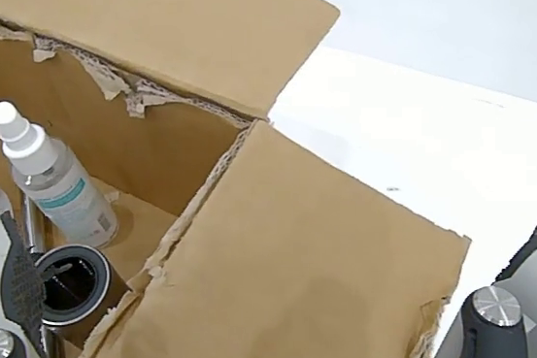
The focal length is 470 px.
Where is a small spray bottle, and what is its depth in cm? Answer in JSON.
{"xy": [51, 180], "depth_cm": 29.9}
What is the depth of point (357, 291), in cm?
20.9
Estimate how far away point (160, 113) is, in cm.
27.9
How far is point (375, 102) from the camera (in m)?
0.457
